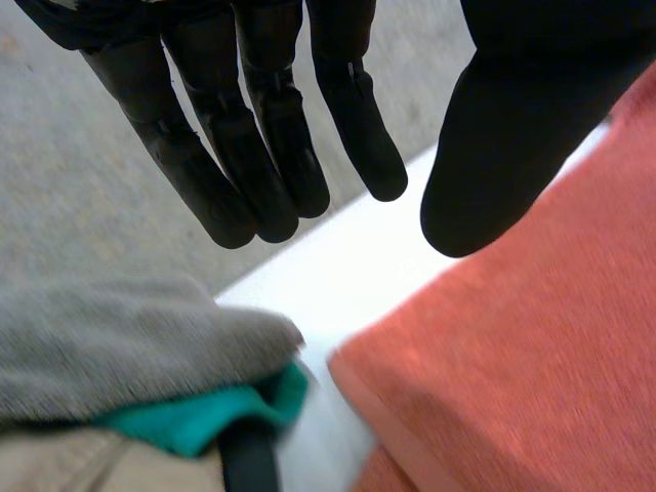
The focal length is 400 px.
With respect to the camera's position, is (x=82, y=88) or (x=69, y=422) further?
(x=82, y=88)

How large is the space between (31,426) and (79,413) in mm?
29

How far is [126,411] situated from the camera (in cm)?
22.9

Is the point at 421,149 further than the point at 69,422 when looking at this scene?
Yes

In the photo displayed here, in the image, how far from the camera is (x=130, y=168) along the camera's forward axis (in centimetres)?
54.9

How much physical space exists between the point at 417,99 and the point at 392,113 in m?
0.055

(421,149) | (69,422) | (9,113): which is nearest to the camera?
(69,422)

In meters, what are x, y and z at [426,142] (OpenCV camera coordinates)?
(0.172, -0.187, 0.707)

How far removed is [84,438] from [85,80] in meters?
0.472

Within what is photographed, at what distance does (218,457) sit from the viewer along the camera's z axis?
0.225 meters

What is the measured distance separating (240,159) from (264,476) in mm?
181

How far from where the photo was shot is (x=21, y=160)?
1.664 feet

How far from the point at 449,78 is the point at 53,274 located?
0.703 meters

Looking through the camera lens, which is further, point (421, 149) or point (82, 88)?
point (421, 149)

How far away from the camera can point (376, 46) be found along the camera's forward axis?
634mm

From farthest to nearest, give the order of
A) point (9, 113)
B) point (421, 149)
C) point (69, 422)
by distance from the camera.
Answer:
point (421, 149) → point (9, 113) → point (69, 422)

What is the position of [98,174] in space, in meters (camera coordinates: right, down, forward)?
(-0.310, -0.101, 0.539)

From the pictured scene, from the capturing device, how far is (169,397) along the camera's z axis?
23.3 centimetres

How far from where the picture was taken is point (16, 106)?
49.4 cm

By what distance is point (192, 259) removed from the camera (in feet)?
1.970

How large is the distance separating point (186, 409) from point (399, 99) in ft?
1.942

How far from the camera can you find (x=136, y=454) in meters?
0.219

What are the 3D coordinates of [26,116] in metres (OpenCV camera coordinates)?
(-0.379, -0.167, 0.498)
